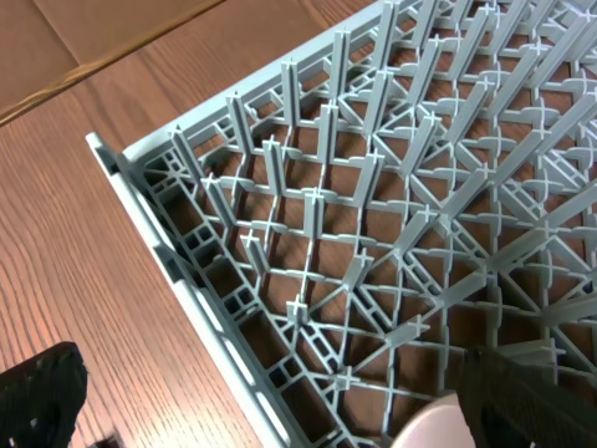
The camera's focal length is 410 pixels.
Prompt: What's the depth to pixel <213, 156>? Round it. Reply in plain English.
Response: From where the picture was taken, pixel <213, 156> is about 38 cm away.

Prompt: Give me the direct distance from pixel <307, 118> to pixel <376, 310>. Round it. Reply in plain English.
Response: The segment joining pixel <307, 118> and pixel <376, 310> has a length of 20 cm.

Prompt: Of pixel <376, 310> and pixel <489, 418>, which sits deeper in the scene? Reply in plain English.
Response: Between pixel <376, 310> and pixel <489, 418>, the greater distance from the camera belongs to pixel <376, 310>.

